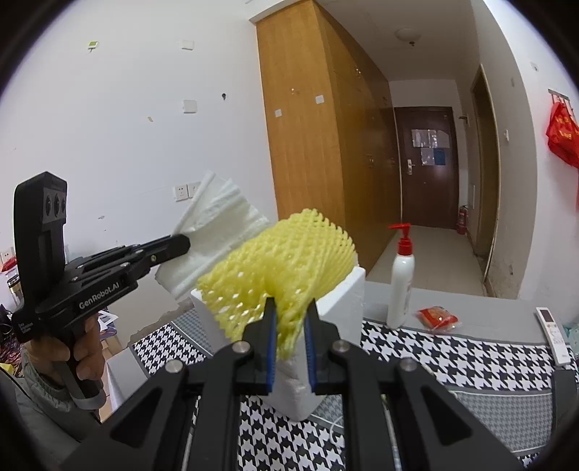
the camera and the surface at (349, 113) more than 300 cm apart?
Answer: no
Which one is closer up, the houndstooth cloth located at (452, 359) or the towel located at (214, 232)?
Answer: the towel
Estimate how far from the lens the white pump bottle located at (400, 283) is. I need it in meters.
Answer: approx. 0.346 m
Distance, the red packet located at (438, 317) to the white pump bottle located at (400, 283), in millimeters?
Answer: approx. 123 mm
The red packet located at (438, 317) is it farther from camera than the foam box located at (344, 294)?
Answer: yes
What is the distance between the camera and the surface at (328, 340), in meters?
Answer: approx. 0.085 m
